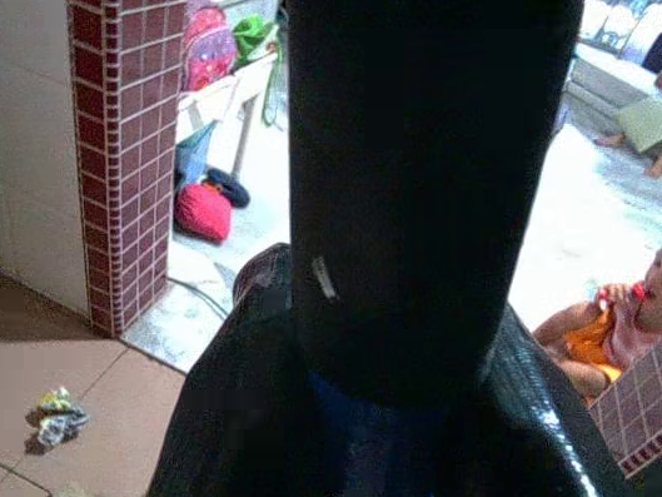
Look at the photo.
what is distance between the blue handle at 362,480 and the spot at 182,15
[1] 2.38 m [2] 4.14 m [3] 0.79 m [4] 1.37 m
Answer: [3]
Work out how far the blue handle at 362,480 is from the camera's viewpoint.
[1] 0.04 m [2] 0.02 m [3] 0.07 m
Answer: [3]
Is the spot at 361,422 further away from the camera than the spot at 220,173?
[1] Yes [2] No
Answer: [2]
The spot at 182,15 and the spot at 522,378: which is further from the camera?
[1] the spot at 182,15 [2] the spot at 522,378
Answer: [1]
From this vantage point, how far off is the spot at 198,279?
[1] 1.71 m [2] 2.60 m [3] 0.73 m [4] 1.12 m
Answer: [4]
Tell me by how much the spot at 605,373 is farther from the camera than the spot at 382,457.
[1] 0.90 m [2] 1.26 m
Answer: [1]
